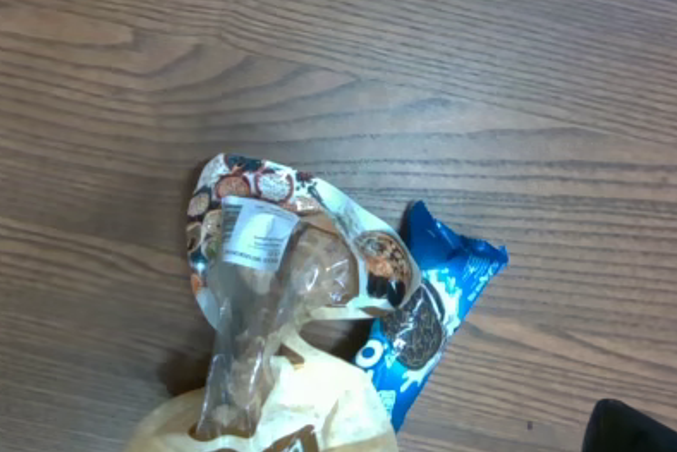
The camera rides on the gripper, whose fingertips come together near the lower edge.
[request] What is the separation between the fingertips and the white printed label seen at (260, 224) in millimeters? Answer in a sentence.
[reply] The white printed label seen at (260, 224) is 200 millimeters away.
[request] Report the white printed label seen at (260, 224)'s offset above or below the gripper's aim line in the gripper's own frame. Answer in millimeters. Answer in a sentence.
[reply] The up/down offset of the white printed label seen at (260, 224) from the tool axis, in the gripper frame, is 51 millimeters down.
